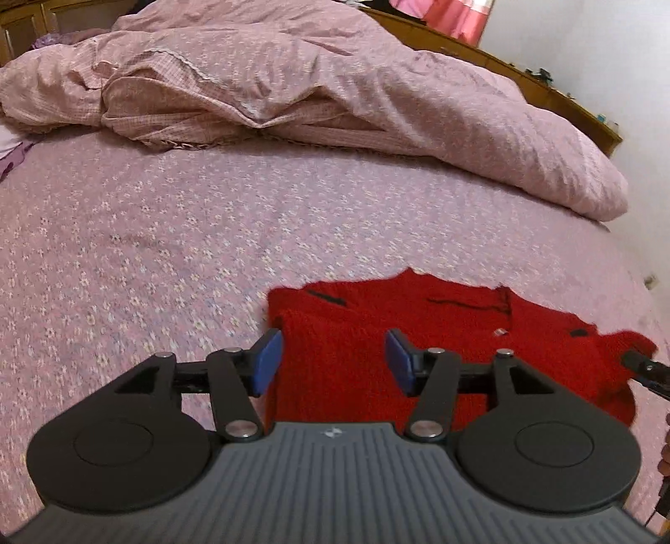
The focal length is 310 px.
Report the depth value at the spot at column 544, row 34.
161.8 centimeters

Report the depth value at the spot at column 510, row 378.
7.8 centimeters

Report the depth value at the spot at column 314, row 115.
45.3 centimeters

